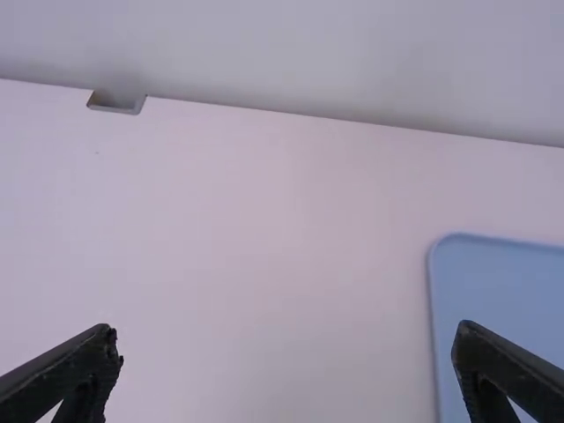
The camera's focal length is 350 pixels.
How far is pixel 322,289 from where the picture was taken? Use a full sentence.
Measured from the camera, pixel 322,289 is 31.3 cm away.
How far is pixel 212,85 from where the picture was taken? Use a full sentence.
Measured from the camera, pixel 212,85 is 41.9 cm away.
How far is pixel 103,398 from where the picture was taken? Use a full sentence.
Measured from the camera, pixel 103,398 is 8.9 cm away.
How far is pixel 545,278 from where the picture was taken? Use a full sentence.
Measured from the camera, pixel 545,278 is 32.5 cm away.
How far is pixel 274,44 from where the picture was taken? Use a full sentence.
Measured from the camera, pixel 274,44 is 36.4 cm away.
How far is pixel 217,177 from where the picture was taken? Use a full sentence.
Measured from the camera, pixel 217,177 is 36.6 cm away.
